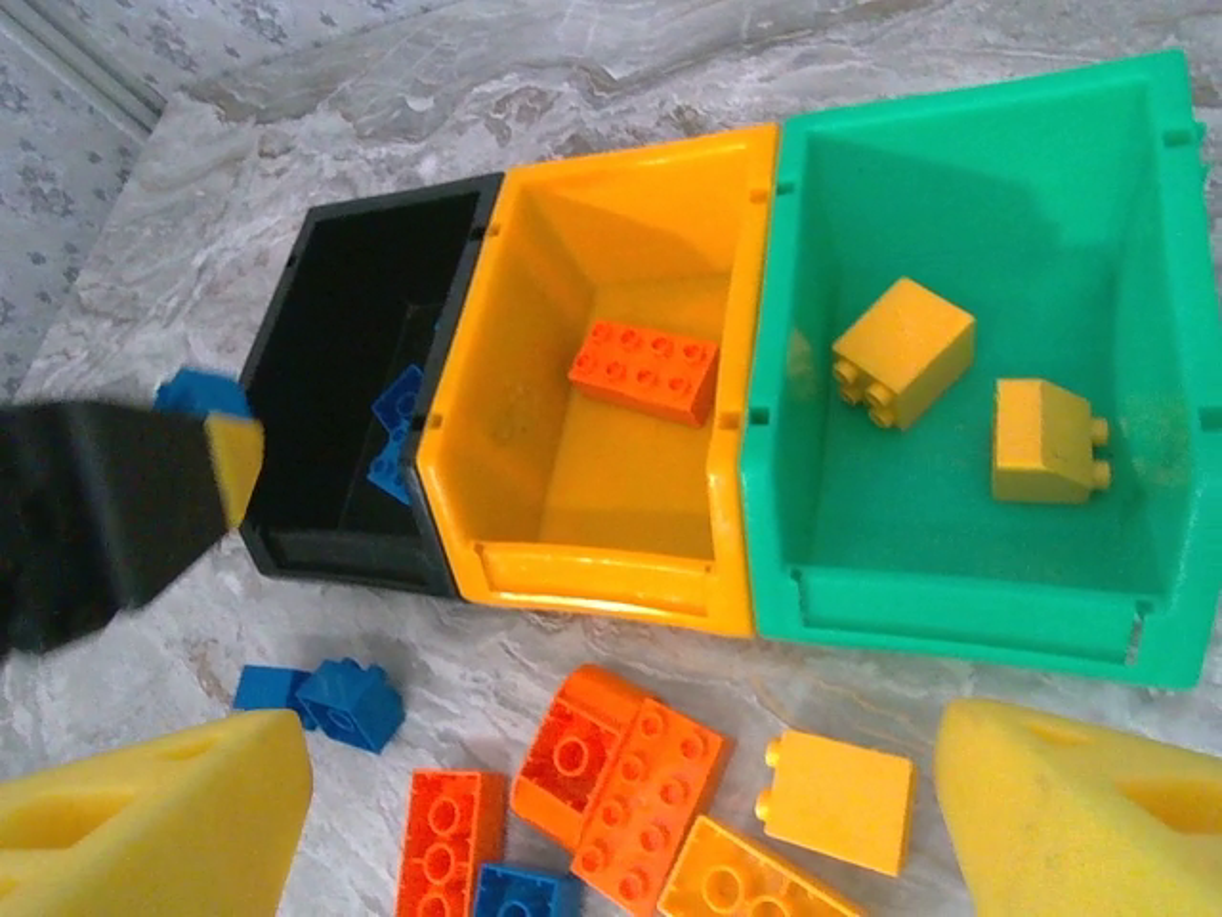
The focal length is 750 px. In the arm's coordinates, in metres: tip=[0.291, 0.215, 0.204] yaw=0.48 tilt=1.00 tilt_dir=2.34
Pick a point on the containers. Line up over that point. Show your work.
Containers: at (764, 383)
Where the gripper would land: (841, 806)
Error right in the image ≈ 0.004 m
Error up in the image ≈ 0.116 m
Image right, in the arm's axes = (cos(yaw), sin(yaw)) = (cos(0.48), sin(0.48)) = (0.887, 0.462)
Image up, in the arm's axes = (-sin(yaw), cos(yaw)) = (-0.462, 0.887)
Move = error right × image right + error up × image up = 0.004 × (0.887, 0.462) + 0.116 × (-0.462, 0.887) = (-0.050, 0.105) m
Goal = tip + move = (0.291, 0.215) + (-0.050, 0.105) = (0.241, 0.320) m
Length of the move = √((-0.050)² + 0.105²) = 0.116 m
Lined up to begin with (within 0.02 m)? 0.116 ≥ 0.02, so no
